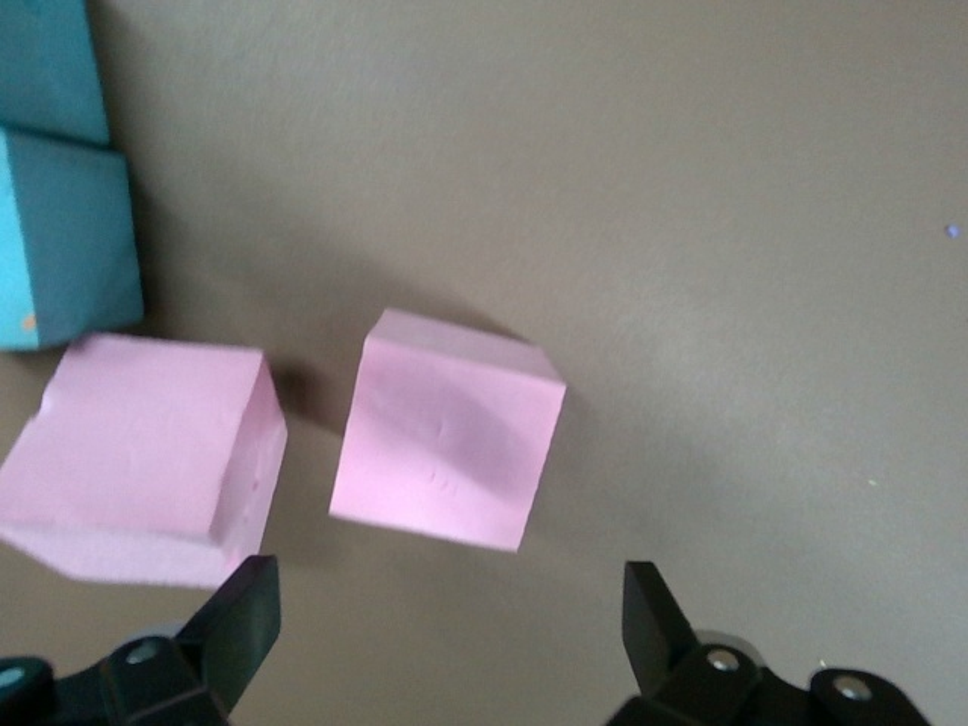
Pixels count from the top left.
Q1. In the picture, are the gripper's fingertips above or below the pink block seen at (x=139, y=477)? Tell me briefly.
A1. In the picture, the gripper's fingertips are below the pink block seen at (x=139, y=477).

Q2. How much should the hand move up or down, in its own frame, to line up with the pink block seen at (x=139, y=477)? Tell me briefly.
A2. Go 3.1 cm up.

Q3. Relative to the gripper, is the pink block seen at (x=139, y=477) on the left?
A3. yes

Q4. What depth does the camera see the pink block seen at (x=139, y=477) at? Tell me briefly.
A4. Somewhere near 16.8 cm.

